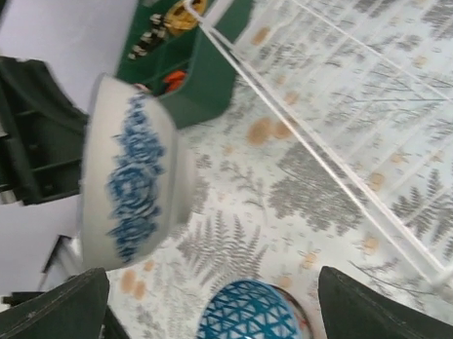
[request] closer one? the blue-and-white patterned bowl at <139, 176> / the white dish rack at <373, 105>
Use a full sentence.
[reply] Comparing how far the blue-and-white patterned bowl at <139, 176> and the white dish rack at <373, 105> are from the camera, the nearer is the blue-and-white patterned bowl.
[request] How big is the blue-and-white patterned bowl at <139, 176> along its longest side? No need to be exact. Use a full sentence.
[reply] Measured along its longest side, the blue-and-white patterned bowl at <139, 176> is about 0.09 m.
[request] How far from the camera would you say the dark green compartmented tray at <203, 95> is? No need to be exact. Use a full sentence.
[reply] The dark green compartmented tray at <203, 95> is at a depth of 0.51 m.
